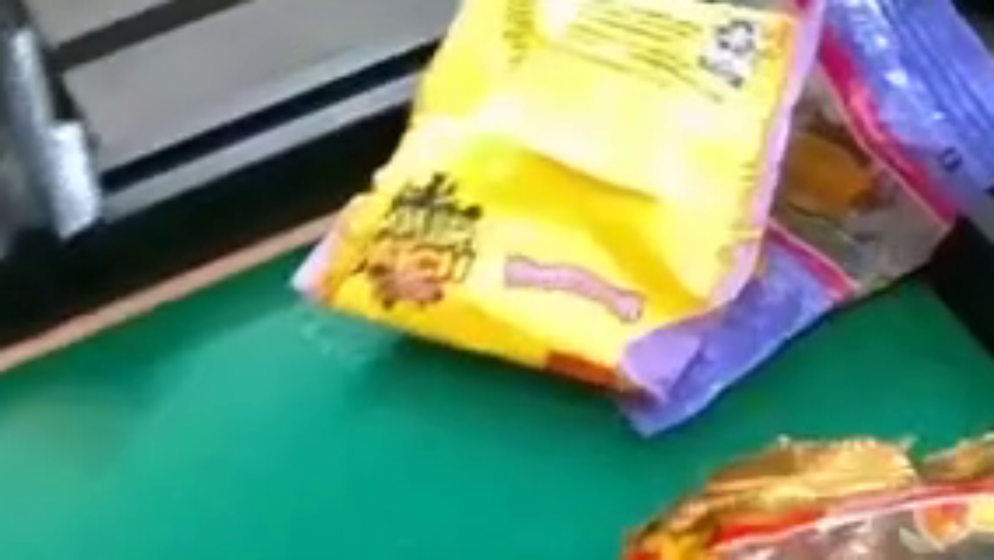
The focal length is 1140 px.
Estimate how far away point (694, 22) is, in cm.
19.8
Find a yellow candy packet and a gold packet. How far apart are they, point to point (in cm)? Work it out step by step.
Yellow candy packet: at (547, 236), depth ≈ 19.1 cm
Gold packet: at (908, 544), depth ≈ 16.4 cm
Offset across the image ≈ 7.0 cm
Depth offset = 19.1 - 16.4 = 2.7 cm
Straight-line distance = sqrt(offset across the image^2 + depth offset^2) = sqrt(7.0^2 + 2.7^2) = 7.5 cm
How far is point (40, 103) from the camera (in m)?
0.219
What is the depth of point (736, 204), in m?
0.186
